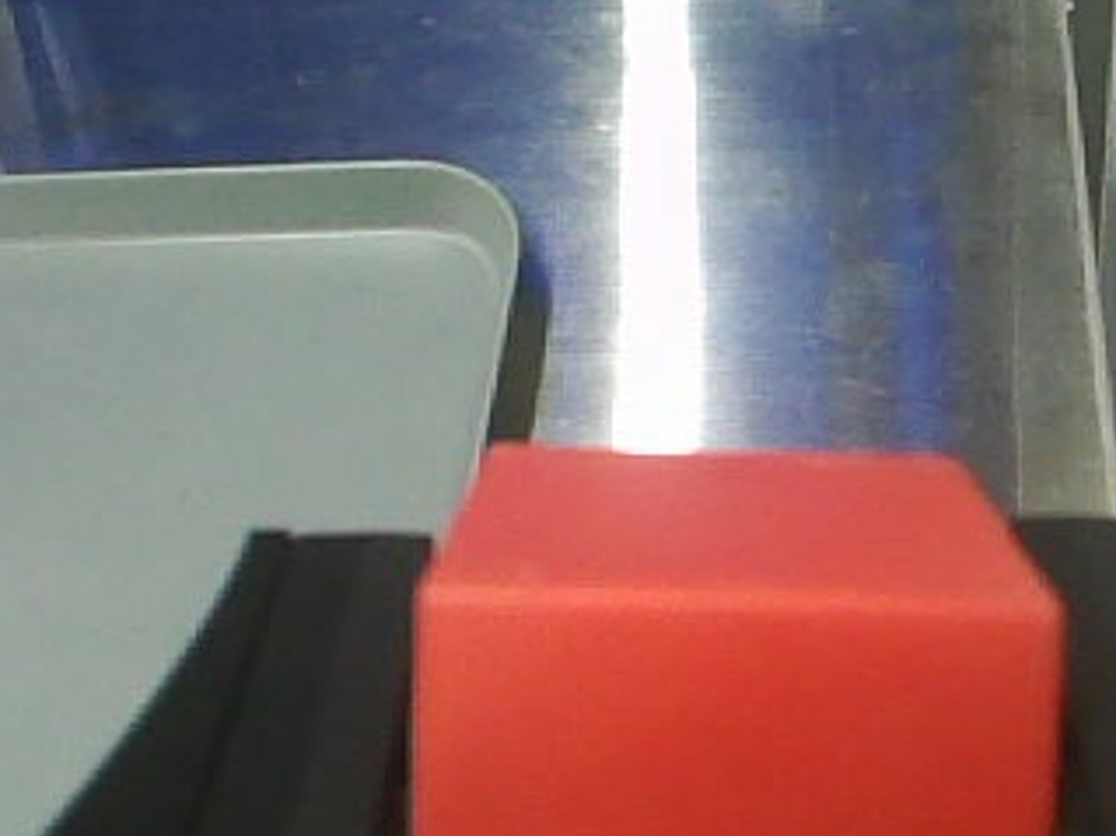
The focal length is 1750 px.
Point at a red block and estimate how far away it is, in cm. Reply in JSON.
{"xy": [736, 694], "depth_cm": 8.6}
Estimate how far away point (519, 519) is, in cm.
9.7
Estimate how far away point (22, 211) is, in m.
0.431
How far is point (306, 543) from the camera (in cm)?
10.8
